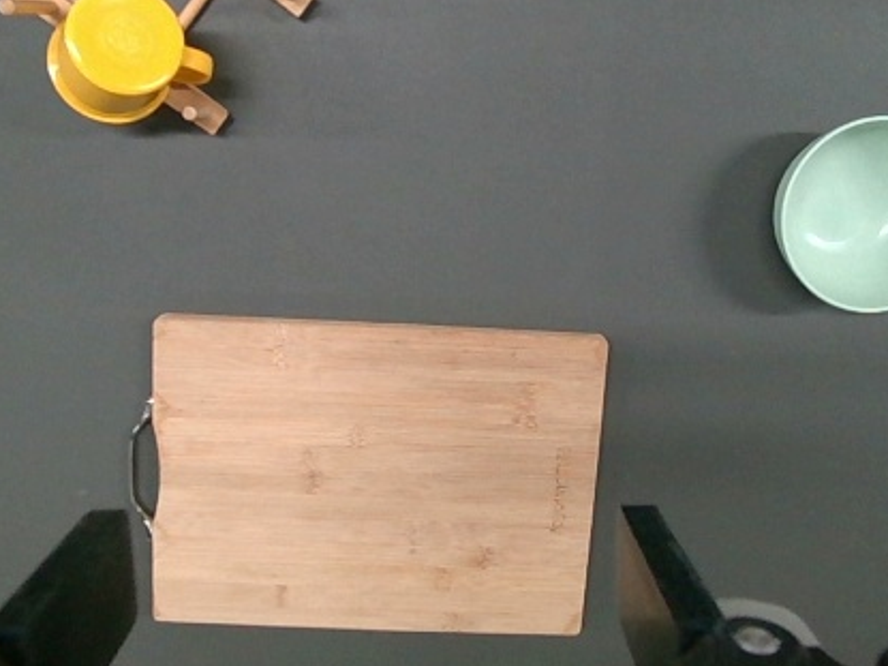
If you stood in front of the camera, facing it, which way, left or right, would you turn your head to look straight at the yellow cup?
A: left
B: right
B
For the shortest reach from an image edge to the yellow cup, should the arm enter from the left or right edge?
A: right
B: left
B
